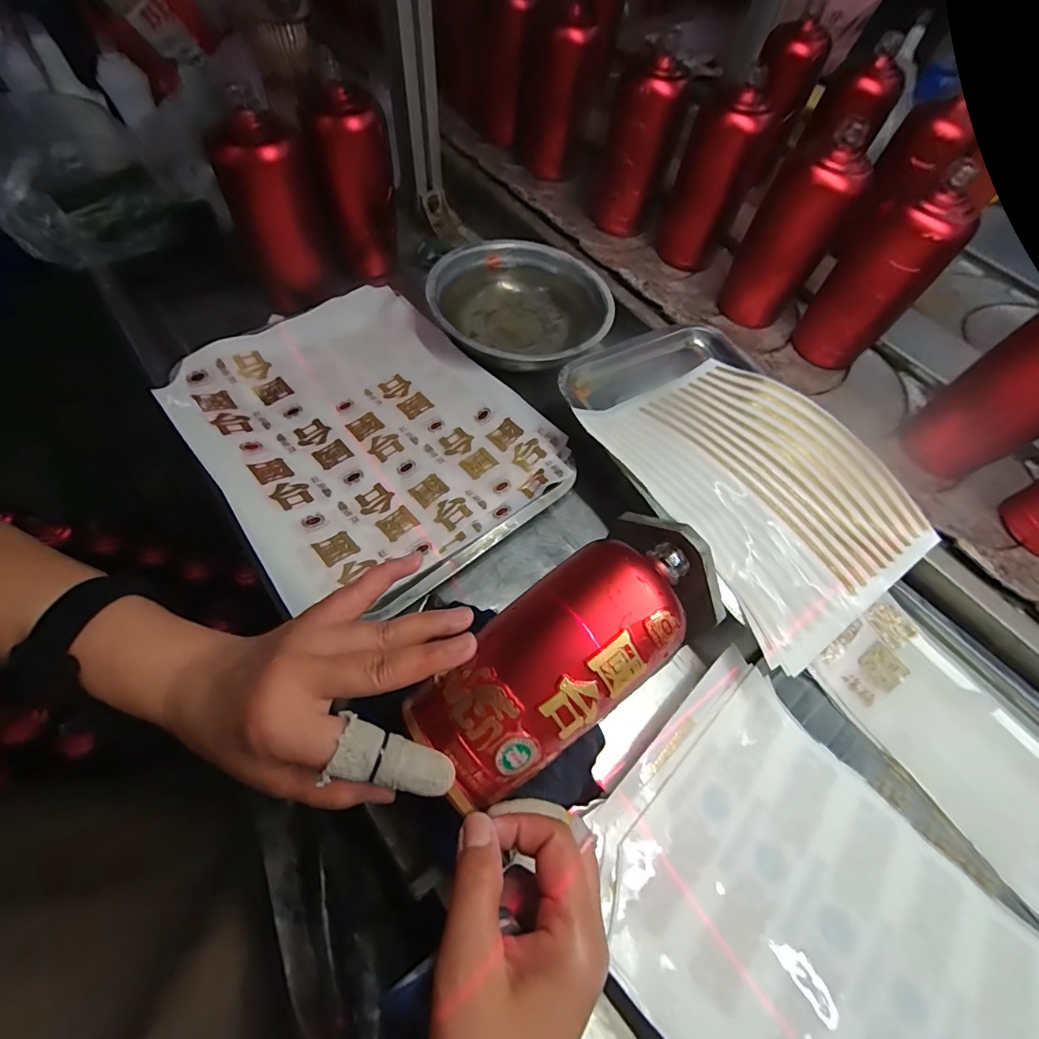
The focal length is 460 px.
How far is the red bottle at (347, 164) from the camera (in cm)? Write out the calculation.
Edge pixels: (321, 46), (388, 277)
Real span ~ 26.4 cm
Span in the image = sqrt((388 - 321)**2 + (277 - 46)**2) = 241 px
Distance = focal length * real span / span in the image = 460 * 26.4 / 241 = 50.4 cm
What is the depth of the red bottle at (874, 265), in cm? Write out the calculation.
Edge pixels: (974, 168), (800, 357)
Real span ~ 26.3 cm
Span in the image = sqrt((974 - 800)**2 + (357 - 168)**2) = 257 px
Distance = focal length * real span / span in the image = 460 * 26.3 / 257 = 47.1 cm
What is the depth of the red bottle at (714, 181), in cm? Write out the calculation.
Edge pixels: (756, 65), (680, 271)
Real span ~ 25.9 cm
Span in the image = sqrt((756 - 680)**2 + (271 - 65)**2) = 220 px
Distance = focal length * real span / span in the image = 460 * 25.9 / 220 = 54.2 cm
